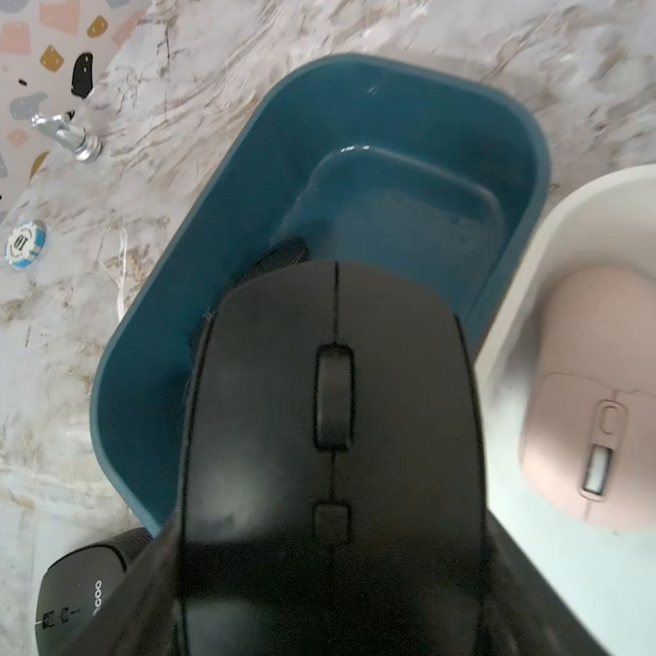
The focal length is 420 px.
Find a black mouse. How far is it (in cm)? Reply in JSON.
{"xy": [331, 507], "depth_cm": 6.7}
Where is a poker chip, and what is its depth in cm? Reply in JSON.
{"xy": [27, 237], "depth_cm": 37.3}
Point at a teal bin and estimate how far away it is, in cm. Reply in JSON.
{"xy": [385, 160], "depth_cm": 27.0}
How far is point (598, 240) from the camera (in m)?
0.191
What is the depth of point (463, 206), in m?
0.243
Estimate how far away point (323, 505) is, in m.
0.067
